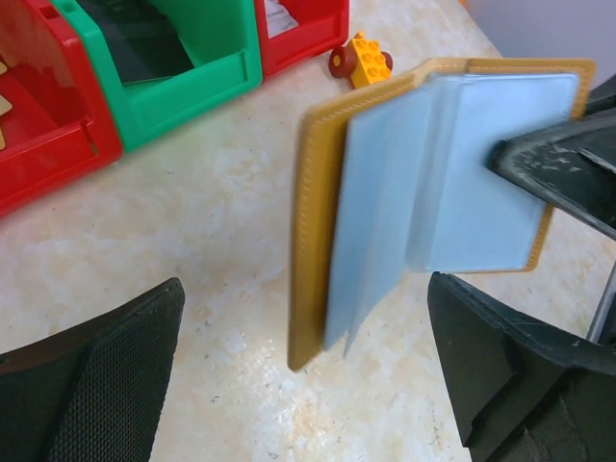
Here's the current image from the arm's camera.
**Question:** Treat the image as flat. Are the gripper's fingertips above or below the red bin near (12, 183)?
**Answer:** Below.

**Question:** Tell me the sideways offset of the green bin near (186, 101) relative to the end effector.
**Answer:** Left by 8.1 cm.

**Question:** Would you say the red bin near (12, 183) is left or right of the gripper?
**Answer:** Left.

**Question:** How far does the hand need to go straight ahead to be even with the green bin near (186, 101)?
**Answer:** 15.3 cm.

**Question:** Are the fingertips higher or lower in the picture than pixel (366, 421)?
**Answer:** Higher.

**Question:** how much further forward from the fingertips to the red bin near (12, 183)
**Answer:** 6.6 cm.

